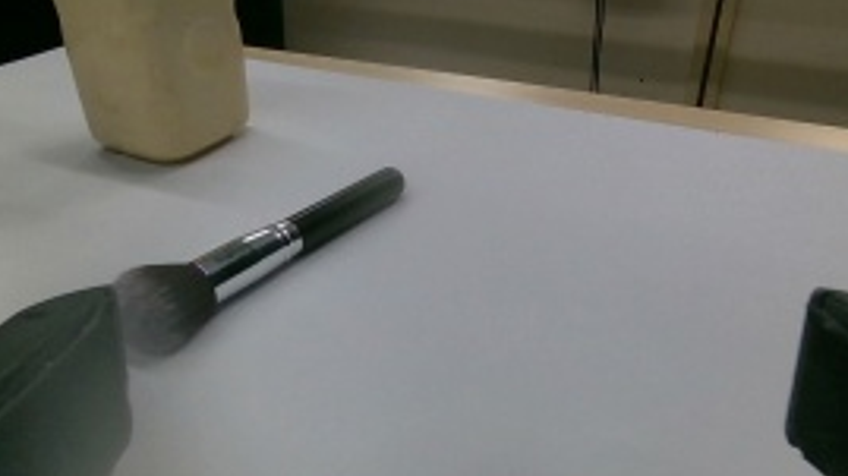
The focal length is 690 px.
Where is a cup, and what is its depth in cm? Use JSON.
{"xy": [146, 4], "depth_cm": 35.6}
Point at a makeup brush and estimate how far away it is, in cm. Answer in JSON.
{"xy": [168, 294], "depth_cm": 25.4}
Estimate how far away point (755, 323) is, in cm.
26.1
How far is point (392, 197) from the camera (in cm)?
34.8
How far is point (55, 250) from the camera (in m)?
0.327
